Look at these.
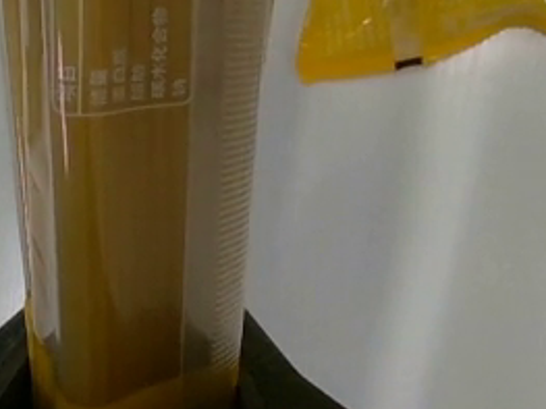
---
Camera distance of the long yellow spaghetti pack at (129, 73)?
8.0 centimeters
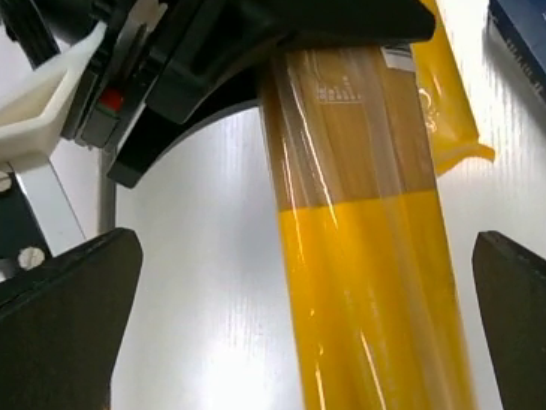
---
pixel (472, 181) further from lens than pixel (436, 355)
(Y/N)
Y
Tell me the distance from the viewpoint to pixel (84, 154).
46.3 centimeters
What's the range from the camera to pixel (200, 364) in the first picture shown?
9.4 centimeters
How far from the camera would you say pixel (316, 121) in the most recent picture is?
19.3 centimeters
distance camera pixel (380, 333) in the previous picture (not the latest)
33.7 centimeters
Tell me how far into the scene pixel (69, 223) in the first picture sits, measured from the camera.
8.4 centimeters
